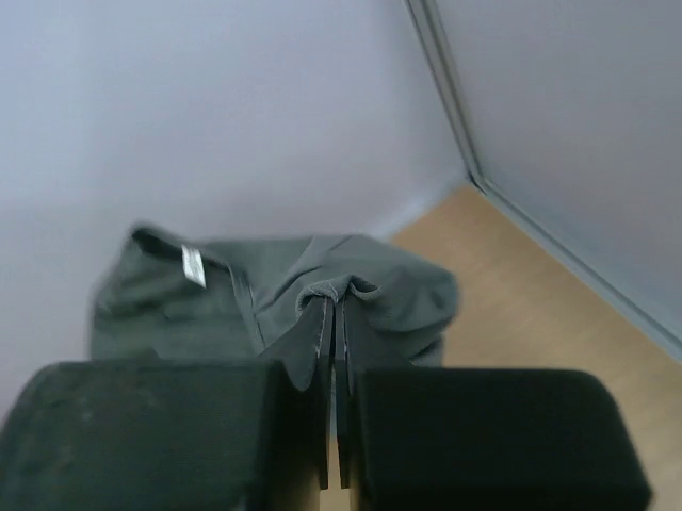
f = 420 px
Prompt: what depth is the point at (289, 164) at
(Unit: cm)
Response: 68.0 cm

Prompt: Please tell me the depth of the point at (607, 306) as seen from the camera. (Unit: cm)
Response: 56.6 cm

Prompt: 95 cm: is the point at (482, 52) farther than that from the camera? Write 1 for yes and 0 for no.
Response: 0

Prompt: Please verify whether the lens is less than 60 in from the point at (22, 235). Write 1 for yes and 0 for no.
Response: 1

